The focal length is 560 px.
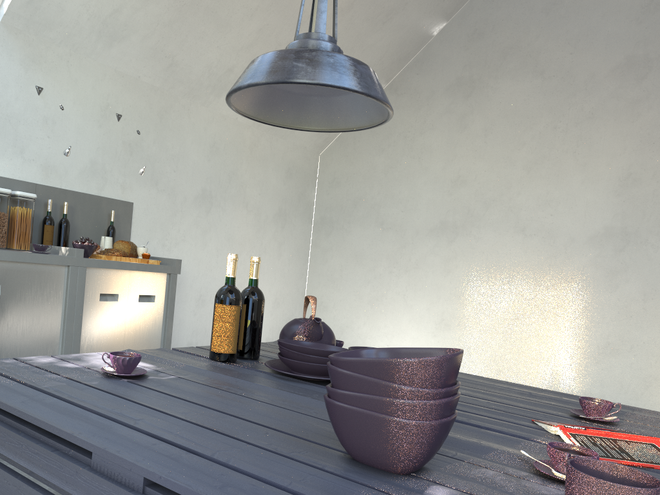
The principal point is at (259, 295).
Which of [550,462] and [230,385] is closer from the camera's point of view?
[550,462]

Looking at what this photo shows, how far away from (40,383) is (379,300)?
4572mm

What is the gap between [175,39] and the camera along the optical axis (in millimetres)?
3935

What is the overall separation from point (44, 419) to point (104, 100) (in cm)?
332

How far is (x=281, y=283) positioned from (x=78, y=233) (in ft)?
7.85

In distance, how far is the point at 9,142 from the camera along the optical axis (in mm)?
3385

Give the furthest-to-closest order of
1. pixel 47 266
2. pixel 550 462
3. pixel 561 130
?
pixel 561 130, pixel 47 266, pixel 550 462

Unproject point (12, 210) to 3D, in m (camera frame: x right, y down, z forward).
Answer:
(-1.47, -0.51, 3.36)

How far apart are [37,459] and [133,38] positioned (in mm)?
3457

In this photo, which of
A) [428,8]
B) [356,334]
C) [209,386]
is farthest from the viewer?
[356,334]

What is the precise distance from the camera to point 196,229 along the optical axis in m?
4.69

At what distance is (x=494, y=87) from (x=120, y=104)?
10.5 ft

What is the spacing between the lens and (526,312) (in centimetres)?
470

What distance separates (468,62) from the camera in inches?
198

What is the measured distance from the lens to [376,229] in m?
5.57

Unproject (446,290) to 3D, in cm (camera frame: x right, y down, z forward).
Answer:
(169, -5, 512)

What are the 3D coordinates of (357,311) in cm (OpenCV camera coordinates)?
(98, 16, 568)

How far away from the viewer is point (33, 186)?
139 inches

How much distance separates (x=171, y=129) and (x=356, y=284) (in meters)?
2.42

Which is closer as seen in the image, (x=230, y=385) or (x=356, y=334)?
(x=230, y=385)

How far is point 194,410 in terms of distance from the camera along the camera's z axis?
1.18m

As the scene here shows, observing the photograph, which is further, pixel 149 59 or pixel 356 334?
pixel 356 334

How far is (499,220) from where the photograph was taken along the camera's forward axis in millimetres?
4848
